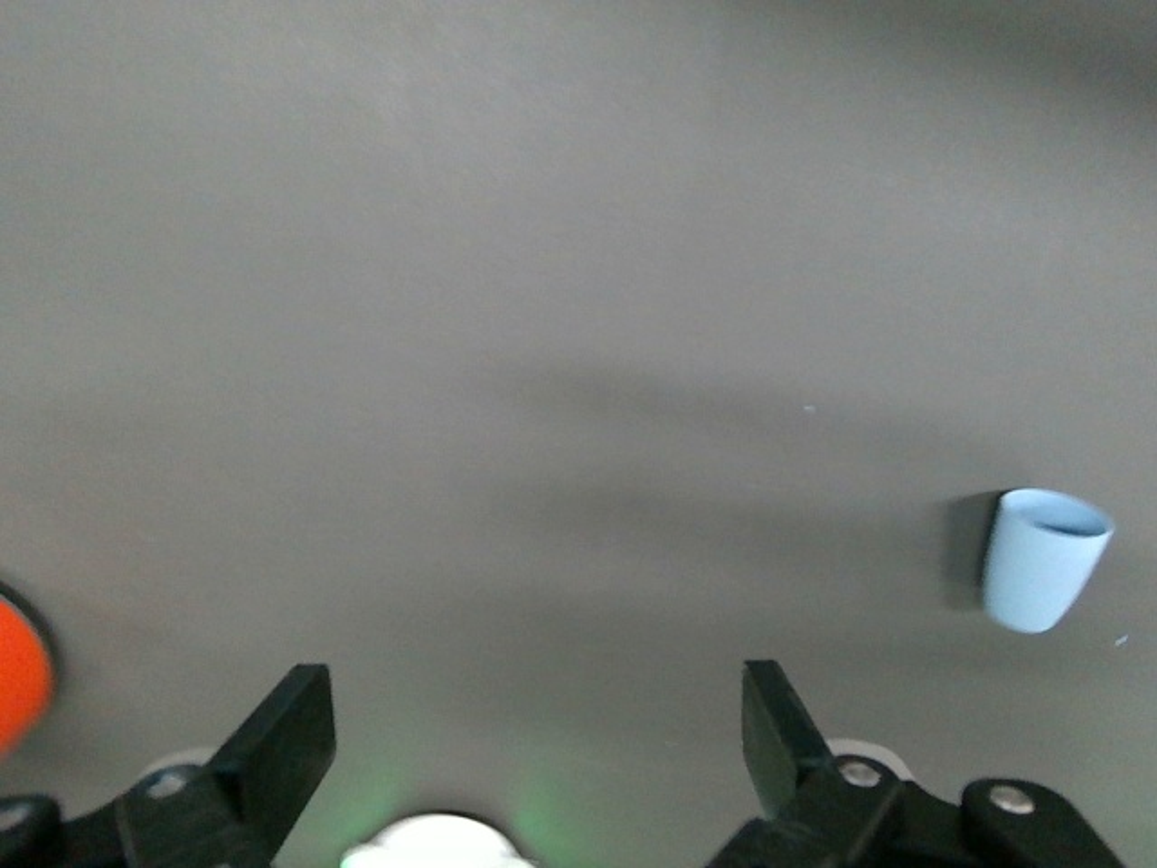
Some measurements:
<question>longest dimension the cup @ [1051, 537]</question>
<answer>roughly 124 mm</answer>
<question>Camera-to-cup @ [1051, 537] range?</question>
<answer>roughly 544 mm</answer>
